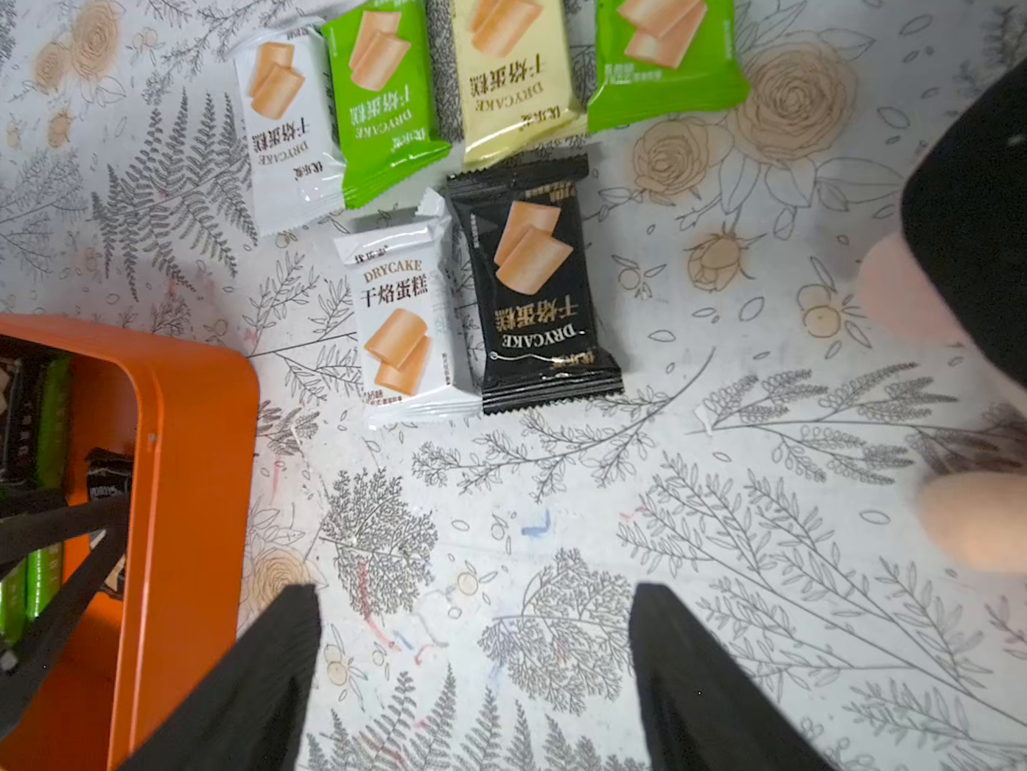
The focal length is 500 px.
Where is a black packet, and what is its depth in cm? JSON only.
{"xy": [547, 360], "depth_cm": 18.3}
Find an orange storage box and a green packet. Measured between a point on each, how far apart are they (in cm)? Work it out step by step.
Orange storage box: pixel (164, 394), depth ≈ 20.0 cm
Green packet: pixel (665, 44), depth ≈ 16.7 cm
Difference across the image ≈ 22.1 cm
Depth difference = 20.0 - 16.7 = 3.3 cm
Straight-line distance = sqrt(difference across the image^2 + depth difference^2) = sqrt(22.1^2 + 3.3^2) = 22.3 cm
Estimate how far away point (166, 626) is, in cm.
20.8
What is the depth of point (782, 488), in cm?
16.9
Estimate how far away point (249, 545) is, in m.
0.248
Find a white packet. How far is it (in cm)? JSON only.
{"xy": [282, 60], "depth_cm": 22.3}
